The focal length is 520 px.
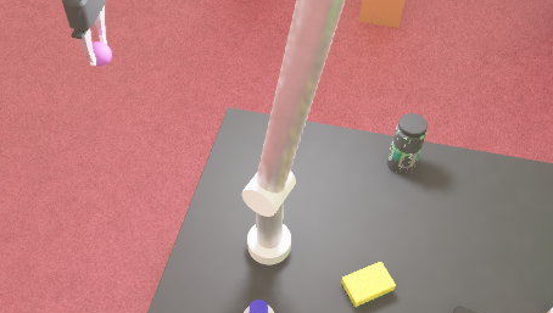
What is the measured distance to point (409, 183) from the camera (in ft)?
3.727

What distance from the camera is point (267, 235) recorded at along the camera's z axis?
95.5cm

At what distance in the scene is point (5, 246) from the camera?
1904 mm

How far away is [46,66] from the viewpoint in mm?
2510

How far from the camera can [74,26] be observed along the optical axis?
0.782 metres

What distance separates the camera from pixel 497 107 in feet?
7.775
